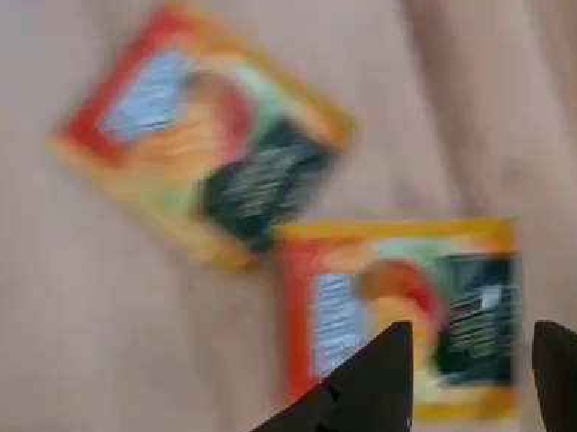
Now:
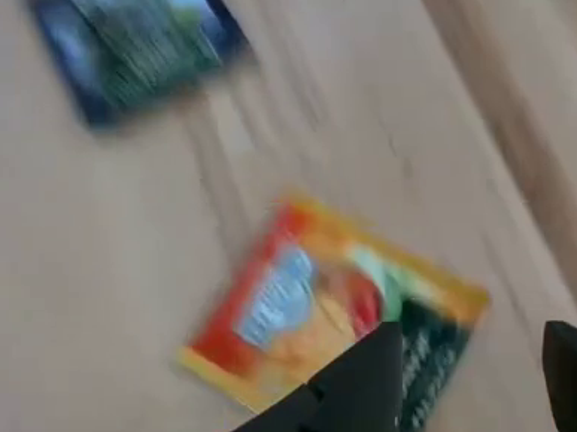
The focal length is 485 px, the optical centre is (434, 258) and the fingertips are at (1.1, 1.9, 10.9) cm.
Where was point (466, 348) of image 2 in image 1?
[331, 171]
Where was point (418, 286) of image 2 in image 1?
[293, 106]
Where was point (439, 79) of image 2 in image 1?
out of view
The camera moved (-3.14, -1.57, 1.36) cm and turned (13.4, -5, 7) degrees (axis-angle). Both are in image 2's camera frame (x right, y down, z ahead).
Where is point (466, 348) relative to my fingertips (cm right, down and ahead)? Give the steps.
Same point in image 1: (331, 171)
Lens distortion: small
Without the rotation = (331, 171) rotated by (-13.4, 5, -7) degrees = (373, 296)
Shift in x = 373 - 466 = -93 px
Pixels from centre = 373 - 434 = -61 px
Depth = (focal length · move right - pixels from centre · move ahead) / shift = (485 · (-3.14) - (-61) · 1.36) / (-93) = (-1522.9 - (-82.96)) / (-93) = -1439.94 / (-93) = 15.5 cm
Right of the camera = (x - centre x) · depth / focal length = (466 - 434) · 15.5 / 485 = 1.0 cm
Down from the camera = (y - centre y) · depth / focal length = (348 - 258) · 15.5 / 485 = 2.9 cm
Offset = (right, down, depth) - fingertips = (1.0, 2.9, 15.5) - (1.1, 1.9, 10.9) = (-0.1, 1.0, 4.6) cm
Between the fingers? no
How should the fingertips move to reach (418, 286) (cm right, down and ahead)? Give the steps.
Same point in image 1: (293, 106)
Lens distortion: small
Without the rotation = (293, 106) rotated by (-13.4, 5, -7) degrees = (333, 240)
Shift in x = 333 - 418 = -85 px
Pixels from centre = 333 - 434 = -101 px
Depth = (focal length · move right - pixels from centre · move ahead) / shift = (485 · (-3.14) - (-101) · 1.36) / (-85) = (-1522.9 - (-137.36)) / (-85) = -1385.54 / (-85) = 16.3 cm
Right of the camera = (x - centre x) · depth / focal length = (418 - 434) · 16.3 / 485 = -0.5 cm
Down from the camera = (y - centre y) · depth / focal length = (286 - 258) · 16.3 / 485 = 0.9 cm
Offset = (right, down, depth) - fingertips = (-0.5, 0.9, 16.3) - (1.1, 1.9, 10.9) = (-1.6, -1.0, 5.4) cm
Between the fingers? no
